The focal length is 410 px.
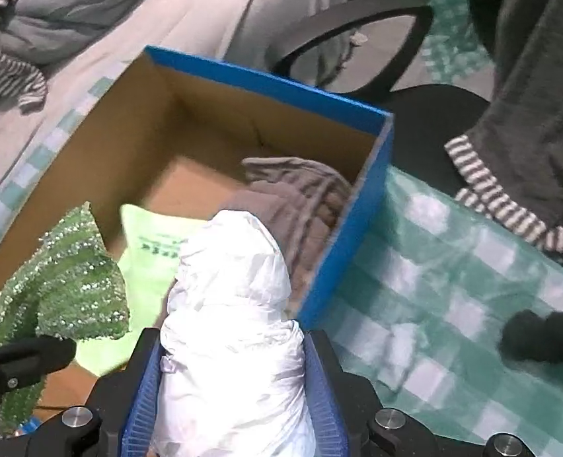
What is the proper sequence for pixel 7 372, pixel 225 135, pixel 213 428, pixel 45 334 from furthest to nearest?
1. pixel 225 135
2. pixel 45 334
3. pixel 7 372
4. pixel 213 428

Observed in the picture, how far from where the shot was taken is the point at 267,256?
4.40 inches

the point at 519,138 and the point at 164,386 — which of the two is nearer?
the point at 164,386

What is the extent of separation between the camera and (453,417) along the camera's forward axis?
26.6 cm

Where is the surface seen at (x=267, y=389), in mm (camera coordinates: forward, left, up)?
(99, 3, -41)

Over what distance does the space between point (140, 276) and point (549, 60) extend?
0.570m

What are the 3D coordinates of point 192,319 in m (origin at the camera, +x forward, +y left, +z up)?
(0.105, 0.023, -0.024)

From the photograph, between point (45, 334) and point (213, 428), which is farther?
point (45, 334)

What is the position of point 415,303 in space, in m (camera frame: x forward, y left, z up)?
(0.306, -0.107, -0.058)

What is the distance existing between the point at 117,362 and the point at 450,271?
0.934 feet

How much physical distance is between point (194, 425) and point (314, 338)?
0.040 meters

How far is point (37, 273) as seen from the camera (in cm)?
14.7

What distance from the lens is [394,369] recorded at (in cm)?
28.7

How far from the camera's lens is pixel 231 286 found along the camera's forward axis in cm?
10.7

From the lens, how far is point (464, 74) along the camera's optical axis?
1225 millimetres

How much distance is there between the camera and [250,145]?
387 mm

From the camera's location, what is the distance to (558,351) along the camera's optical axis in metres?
0.241

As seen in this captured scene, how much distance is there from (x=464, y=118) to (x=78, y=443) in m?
0.692

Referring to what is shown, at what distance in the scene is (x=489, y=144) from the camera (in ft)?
1.868

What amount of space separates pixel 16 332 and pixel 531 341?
32.0cm

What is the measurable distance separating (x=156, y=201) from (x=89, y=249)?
0.239m

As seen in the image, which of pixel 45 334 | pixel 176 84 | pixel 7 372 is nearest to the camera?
pixel 7 372

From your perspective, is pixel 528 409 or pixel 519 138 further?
pixel 519 138
